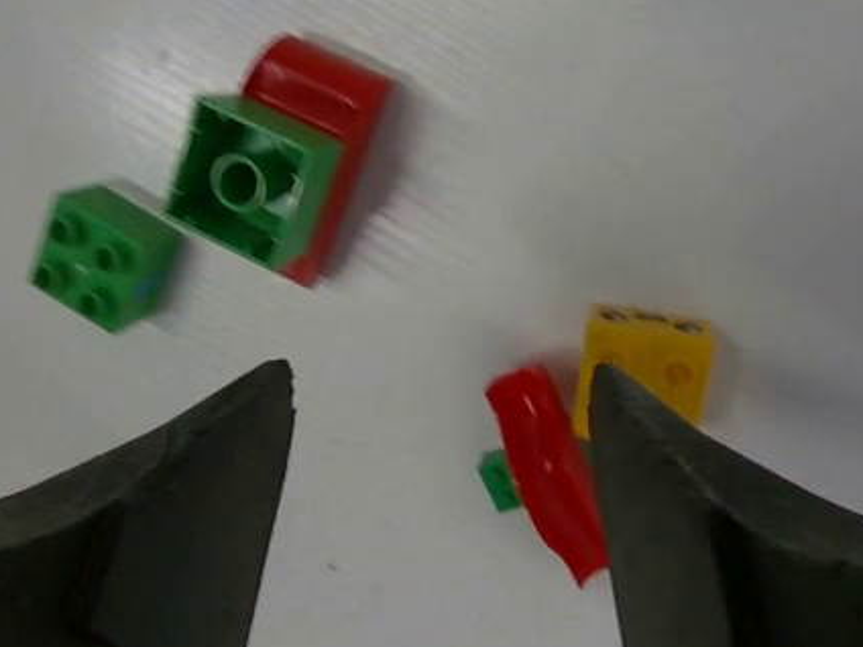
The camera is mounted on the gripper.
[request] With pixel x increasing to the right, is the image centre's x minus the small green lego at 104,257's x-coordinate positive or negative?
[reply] positive
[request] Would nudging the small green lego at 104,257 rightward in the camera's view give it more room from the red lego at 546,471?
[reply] no
